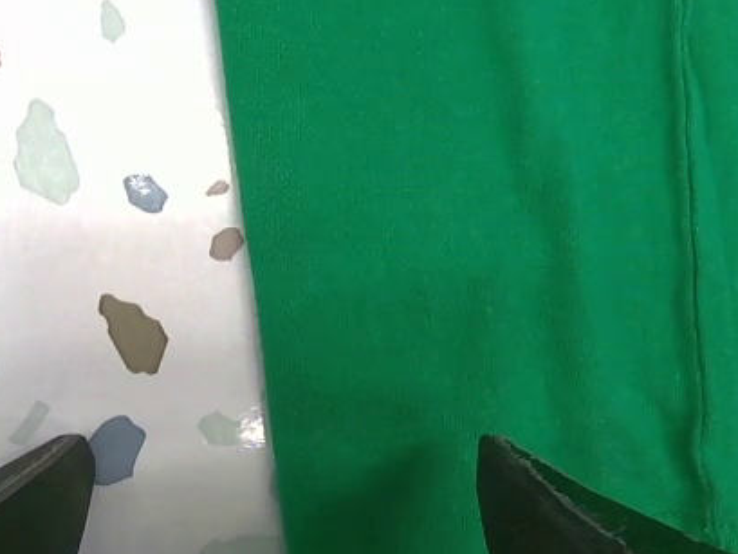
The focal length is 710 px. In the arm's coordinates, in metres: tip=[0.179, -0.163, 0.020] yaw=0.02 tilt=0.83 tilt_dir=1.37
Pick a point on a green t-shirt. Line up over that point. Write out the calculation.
Green t-shirt: pixel (558, 139)
Where the gripper would land: (269, 437)
Error right in the picture ≈ 0.073 m
Error up in the picture ≈ 0.073 m
Picture right, in the arm's axes = (cos(yaw), sin(yaw)) = (cos(0.02), sin(0.02)) = (1.000, 0.020)
Picture up, in the arm's axes = (-sin(yaw), cos(yaw)) = (-0.020, 1.000)
Move = error right × picture right + error up × picture up = 0.073 × (1.000, 0.020) + 0.073 × (-0.020, 1.000) = (0.072, 0.074) m
Goal = tip + move = (0.179, -0.163) + (0.072, 0.074) = (0.251, -0.089) m
Length of the move = √(0.072² + 0.074²) = 0.103 m
Lined up before moving (within 0.02 m)? 0.103 ≥ 0.02, so no
